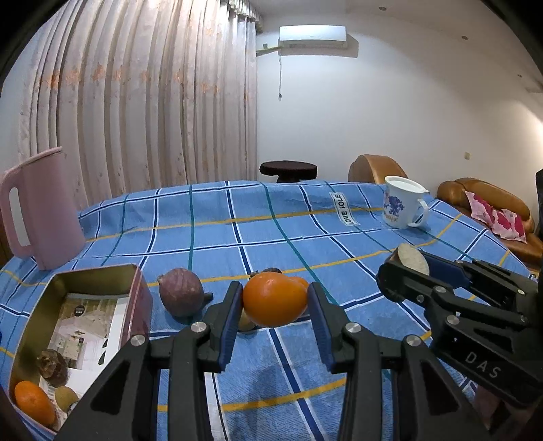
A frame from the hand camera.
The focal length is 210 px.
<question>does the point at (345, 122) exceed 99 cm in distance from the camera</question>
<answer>yep</answer>
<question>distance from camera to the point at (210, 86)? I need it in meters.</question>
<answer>I'd say 1.415 m.</answer>
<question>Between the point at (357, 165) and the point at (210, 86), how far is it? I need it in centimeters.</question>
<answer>Around 146.4 cm, point to point.</answer>
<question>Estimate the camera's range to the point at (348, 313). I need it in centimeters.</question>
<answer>20.4 cm.</answer>
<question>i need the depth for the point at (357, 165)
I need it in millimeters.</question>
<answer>I'd say 1656 mm.</answer>
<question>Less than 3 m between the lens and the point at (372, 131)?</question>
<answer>yep</answer>
